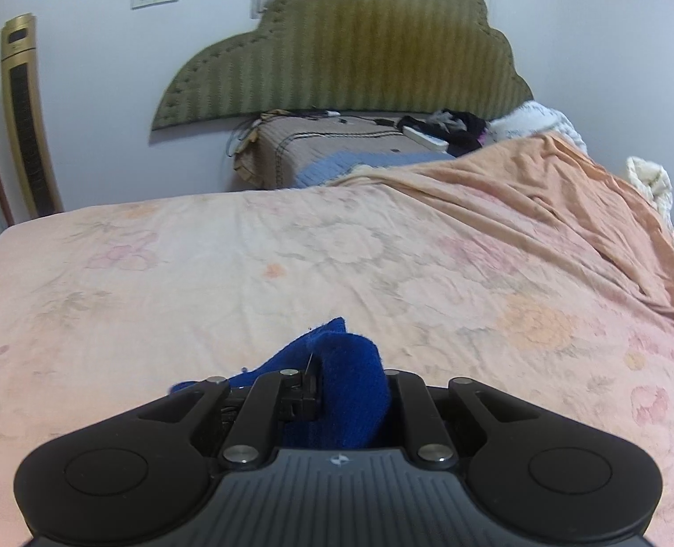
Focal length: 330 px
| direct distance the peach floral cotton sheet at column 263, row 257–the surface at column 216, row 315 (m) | 0.100 |
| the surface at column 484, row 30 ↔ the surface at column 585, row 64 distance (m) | 0.756 |
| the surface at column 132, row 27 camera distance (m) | 0.724 |
